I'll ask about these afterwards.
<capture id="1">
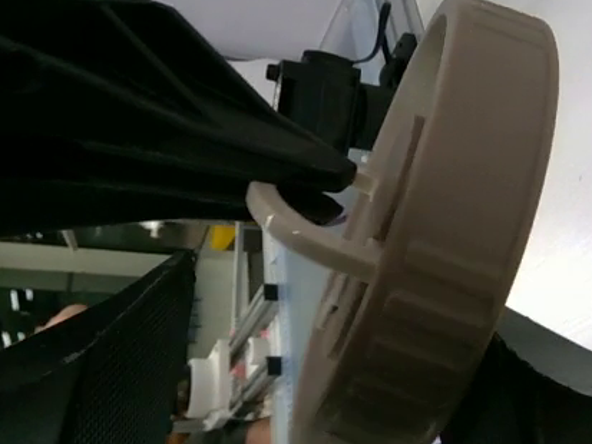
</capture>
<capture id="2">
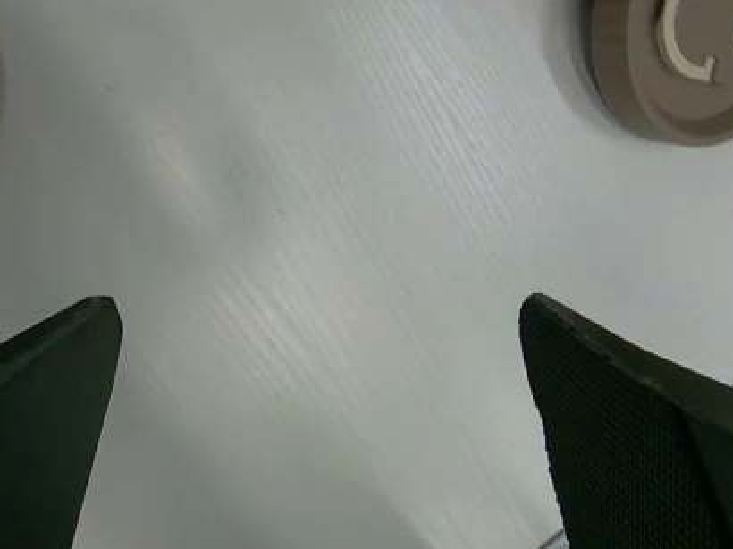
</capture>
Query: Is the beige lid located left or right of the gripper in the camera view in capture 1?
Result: right
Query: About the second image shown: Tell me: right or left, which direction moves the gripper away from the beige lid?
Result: left
